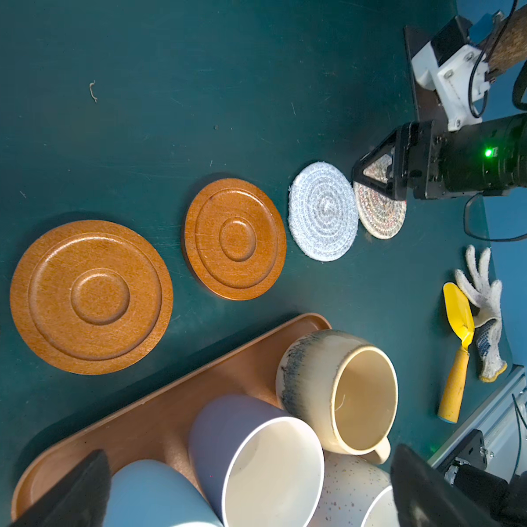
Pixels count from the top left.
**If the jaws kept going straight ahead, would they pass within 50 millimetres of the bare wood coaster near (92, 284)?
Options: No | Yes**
No

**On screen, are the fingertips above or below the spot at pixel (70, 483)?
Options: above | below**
above

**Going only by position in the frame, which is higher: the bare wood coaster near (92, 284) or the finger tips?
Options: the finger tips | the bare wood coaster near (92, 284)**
the bare wood coaster near (92, 284)

